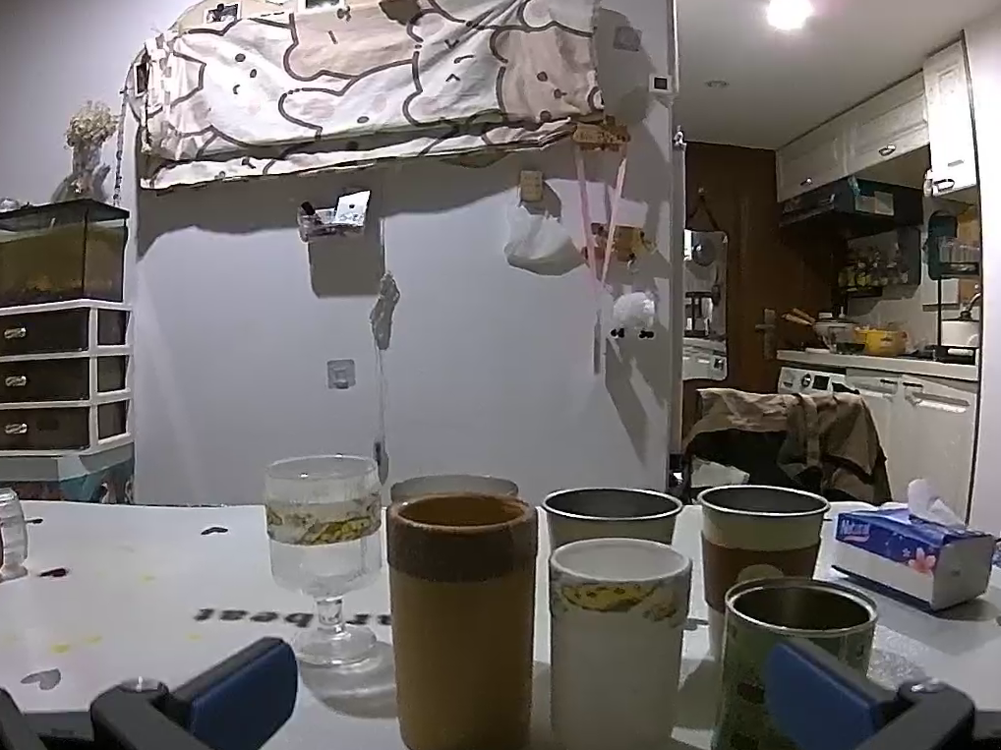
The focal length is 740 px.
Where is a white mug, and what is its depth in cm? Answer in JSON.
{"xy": [618, 594], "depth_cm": 29.6}
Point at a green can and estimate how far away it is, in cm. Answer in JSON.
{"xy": [826, 603], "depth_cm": 33.7}
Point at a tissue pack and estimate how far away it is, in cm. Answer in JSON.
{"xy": [929, 562], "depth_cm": 49.4}
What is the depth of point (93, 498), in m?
1.208
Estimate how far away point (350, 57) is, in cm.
127.0
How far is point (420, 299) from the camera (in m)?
1.391
